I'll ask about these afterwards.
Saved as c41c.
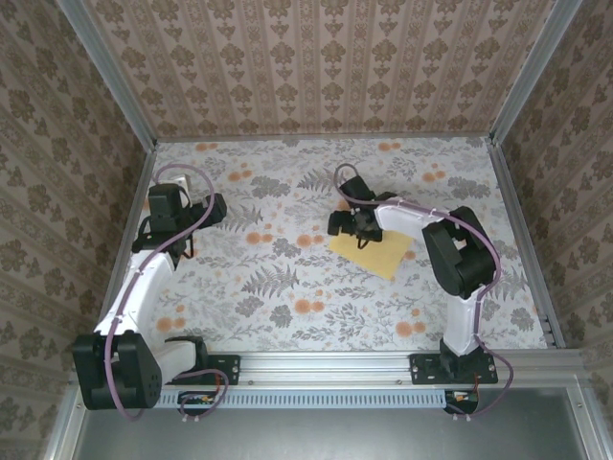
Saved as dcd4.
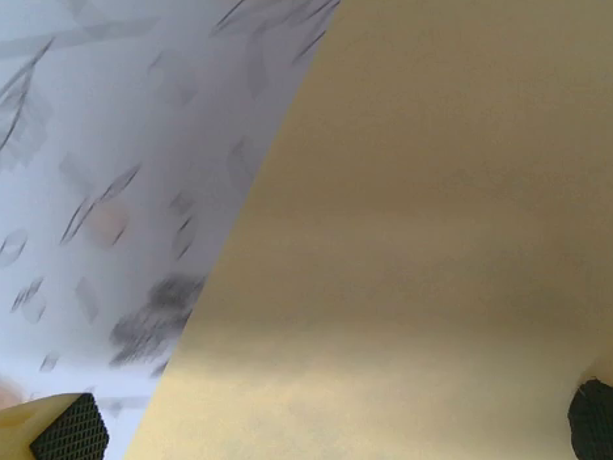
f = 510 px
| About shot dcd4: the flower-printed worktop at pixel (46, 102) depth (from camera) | 11.1 cm |
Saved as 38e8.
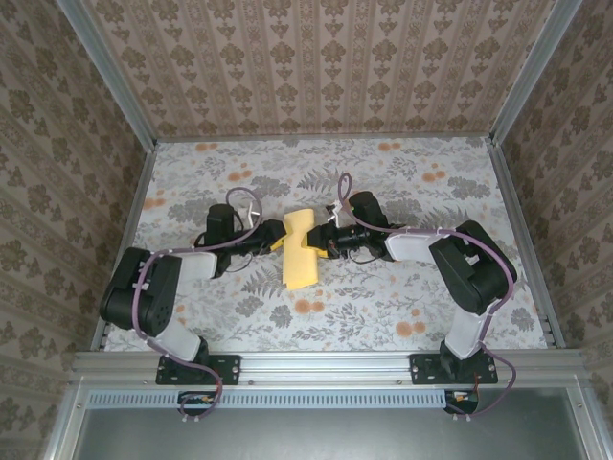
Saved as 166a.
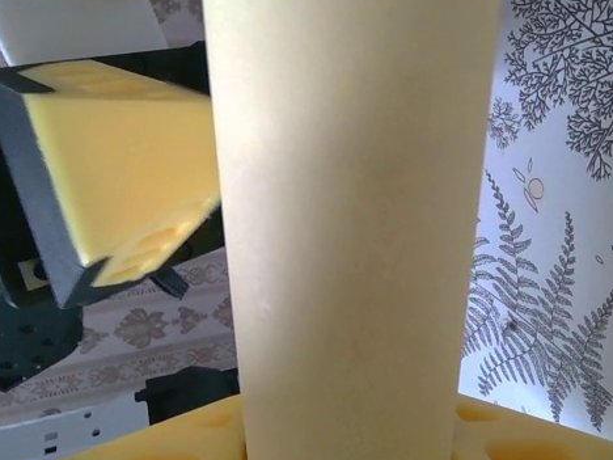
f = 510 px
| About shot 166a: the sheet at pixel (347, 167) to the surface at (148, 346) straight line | 75.8 cm |
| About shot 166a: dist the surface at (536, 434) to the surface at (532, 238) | 12.3 cm |
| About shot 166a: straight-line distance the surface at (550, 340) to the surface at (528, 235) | 3.8 cm |
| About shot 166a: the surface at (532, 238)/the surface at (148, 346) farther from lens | The surface at (148, 346) |
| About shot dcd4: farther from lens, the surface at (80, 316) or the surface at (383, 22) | The surface at (80, 316) |
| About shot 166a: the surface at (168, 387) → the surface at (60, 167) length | 35.7 cm |
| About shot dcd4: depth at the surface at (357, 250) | 9.8 cm |
